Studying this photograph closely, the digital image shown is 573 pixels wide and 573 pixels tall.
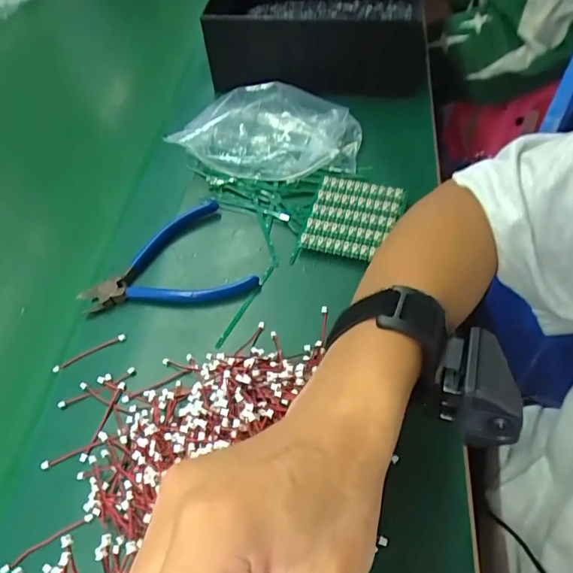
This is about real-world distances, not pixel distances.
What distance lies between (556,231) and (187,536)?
260 mm

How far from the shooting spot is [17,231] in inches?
48.66

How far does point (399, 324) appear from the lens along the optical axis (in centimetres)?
22.9

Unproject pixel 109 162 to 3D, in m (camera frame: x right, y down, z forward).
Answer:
(-0.451, -0.317, 1.201)

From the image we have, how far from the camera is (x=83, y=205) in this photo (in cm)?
124.8

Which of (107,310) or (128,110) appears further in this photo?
(128,110)

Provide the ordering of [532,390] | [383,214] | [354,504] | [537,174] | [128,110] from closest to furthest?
1. [354,504]
2. [537,174]
3. [383,214]
4. [532,390]
5. [128,110]

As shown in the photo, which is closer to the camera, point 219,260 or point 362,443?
point 362,443

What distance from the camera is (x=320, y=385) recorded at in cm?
21.6

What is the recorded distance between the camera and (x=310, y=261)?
413 millimetres

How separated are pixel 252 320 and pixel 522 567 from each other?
0.899 feet

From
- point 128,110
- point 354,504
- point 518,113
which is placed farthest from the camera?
point 518,113

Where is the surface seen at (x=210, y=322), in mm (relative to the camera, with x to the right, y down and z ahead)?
(-60, 29, 377)

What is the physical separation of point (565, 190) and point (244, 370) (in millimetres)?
228

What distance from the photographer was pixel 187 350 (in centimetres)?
36.2

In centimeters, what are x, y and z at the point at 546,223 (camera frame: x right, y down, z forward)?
(15.7, -3.8, 28.5)

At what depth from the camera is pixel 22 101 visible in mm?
1048

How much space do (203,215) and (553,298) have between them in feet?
0.98

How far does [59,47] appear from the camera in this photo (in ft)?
3.18

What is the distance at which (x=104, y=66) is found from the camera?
1014mm

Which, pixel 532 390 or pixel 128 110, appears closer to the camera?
pixel 532 390

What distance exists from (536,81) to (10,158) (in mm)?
1228

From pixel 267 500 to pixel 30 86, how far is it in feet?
3.76
